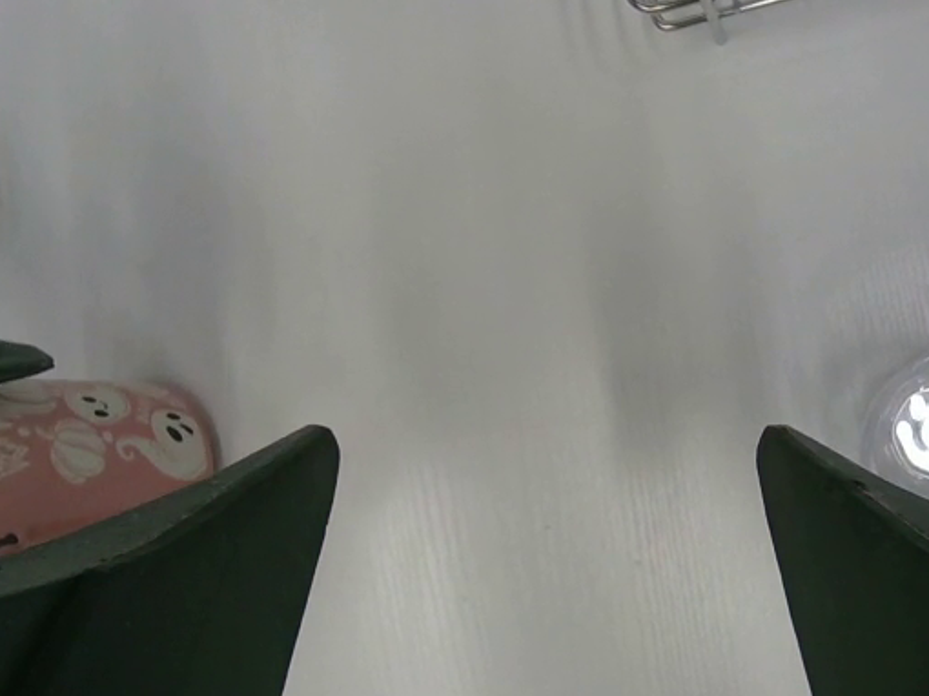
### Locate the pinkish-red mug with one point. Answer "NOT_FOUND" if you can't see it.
(90, 445)

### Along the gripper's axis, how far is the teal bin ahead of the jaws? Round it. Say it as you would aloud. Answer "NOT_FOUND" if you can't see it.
NOT_FOUND

